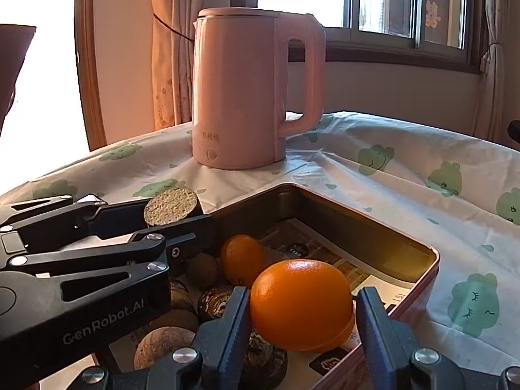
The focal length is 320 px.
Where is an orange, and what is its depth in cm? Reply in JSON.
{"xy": [301, 311], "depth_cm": 10.2}
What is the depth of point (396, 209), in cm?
31.5
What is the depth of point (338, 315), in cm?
10.5
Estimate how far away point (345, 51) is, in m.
1.245
